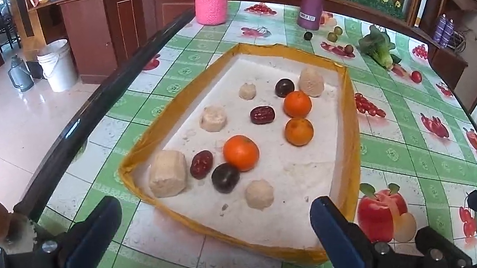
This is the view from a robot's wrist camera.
What is the distance between the camera and the small round brown fruit at column 225, row 176, in inches?
Roughly 7.8 inches
Tell me the width of the small round brown fruit at column 225, row 176 in the real world. Give it in inches.
Roughly 0.9 inches
